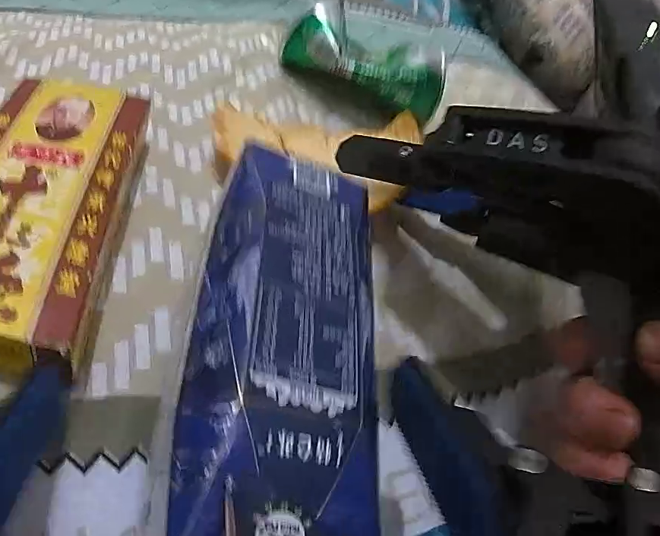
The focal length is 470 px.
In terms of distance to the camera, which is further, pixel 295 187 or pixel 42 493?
pixel 295 187

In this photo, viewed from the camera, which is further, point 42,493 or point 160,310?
point 160,310

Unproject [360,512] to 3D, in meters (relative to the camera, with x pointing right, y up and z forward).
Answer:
(0.009, -0.055, 0.096)

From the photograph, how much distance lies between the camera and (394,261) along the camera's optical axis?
0.684ft

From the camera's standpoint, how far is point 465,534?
0.264ft

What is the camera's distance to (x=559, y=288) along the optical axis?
256 mm

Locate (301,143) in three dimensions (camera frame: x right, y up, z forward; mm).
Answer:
(-13, 60, 221)

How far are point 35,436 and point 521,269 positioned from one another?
24.1 centimetres

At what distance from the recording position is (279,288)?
12.2 cm

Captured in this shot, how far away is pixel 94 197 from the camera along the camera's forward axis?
0.133 m

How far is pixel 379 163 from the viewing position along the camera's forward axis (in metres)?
0.182

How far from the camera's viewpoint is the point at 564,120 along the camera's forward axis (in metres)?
0.120

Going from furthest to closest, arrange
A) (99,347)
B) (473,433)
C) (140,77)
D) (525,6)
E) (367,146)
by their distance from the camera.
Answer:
(525,6) > (140,77) > (367,146) > (99,347) > (473,433)

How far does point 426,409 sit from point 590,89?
0.666 m

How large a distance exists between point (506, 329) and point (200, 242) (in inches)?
5.79

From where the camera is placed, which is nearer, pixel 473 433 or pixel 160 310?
pixel 473 433

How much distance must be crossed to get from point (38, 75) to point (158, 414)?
18.7cm

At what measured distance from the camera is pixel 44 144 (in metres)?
0.137

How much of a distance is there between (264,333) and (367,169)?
10.1 cm

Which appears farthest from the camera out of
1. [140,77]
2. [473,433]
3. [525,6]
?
[525,6]

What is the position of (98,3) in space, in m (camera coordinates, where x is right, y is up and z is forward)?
(-0.159, 0.193, 0.267)

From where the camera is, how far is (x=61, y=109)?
15.1 cm

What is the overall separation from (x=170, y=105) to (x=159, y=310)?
4.76 inches
